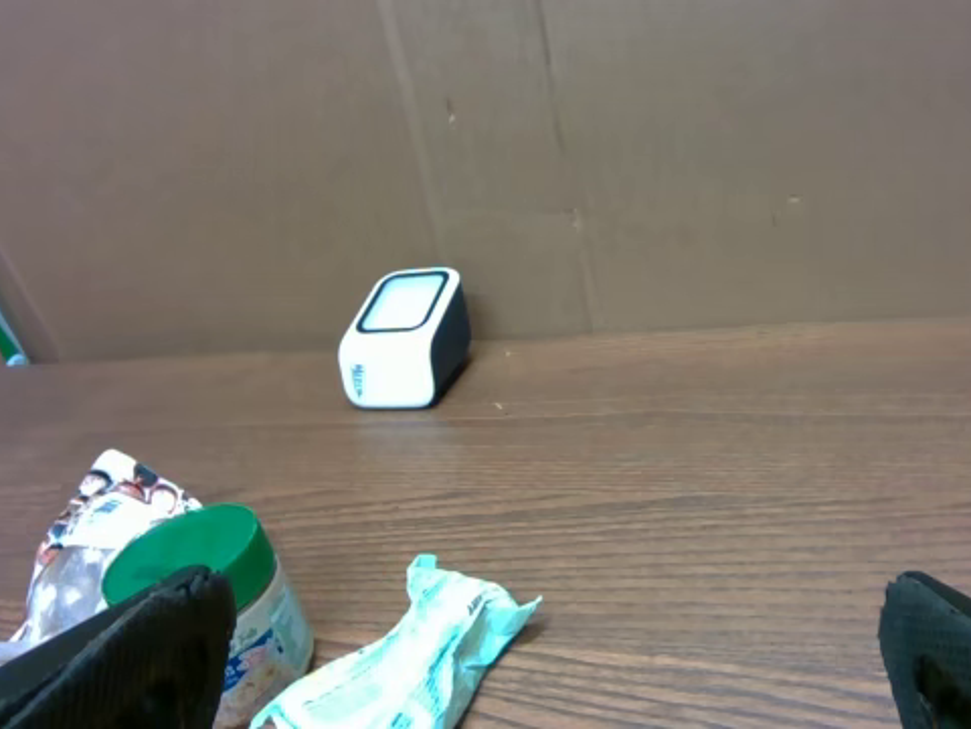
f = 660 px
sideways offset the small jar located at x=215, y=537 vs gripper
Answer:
left: 16.4 cm
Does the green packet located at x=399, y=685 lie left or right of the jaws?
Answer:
left
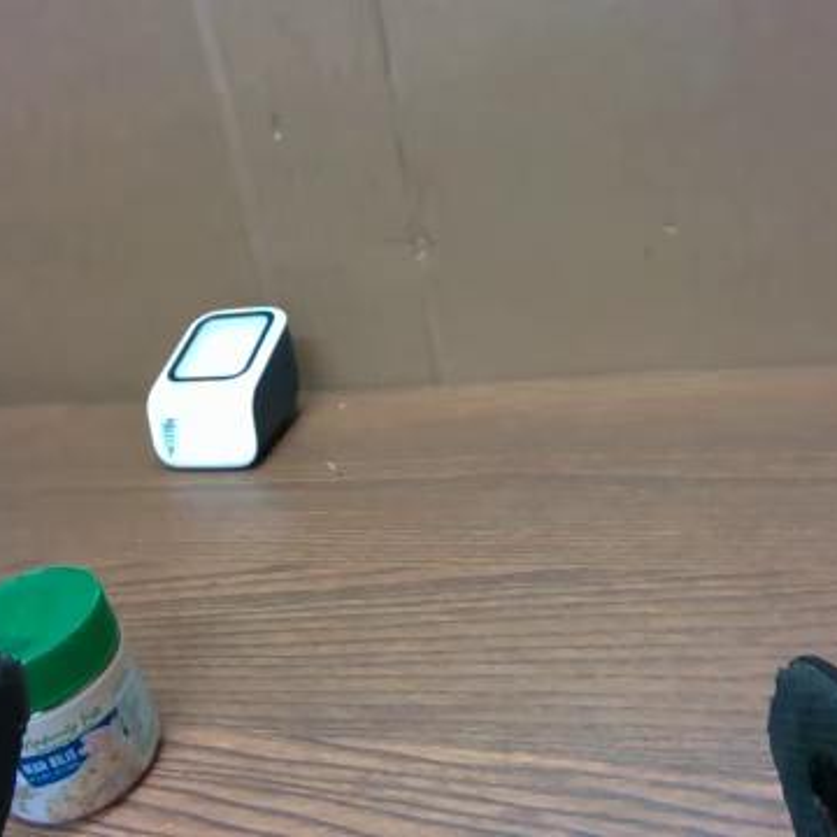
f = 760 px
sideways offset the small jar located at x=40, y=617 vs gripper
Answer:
left: 14.8 cm
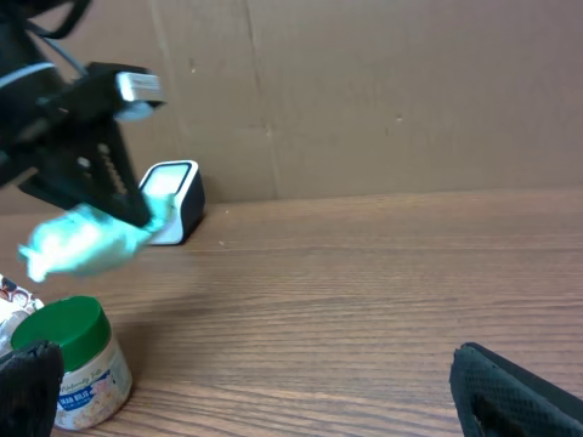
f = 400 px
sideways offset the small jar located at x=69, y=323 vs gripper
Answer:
left: 14.7 cm
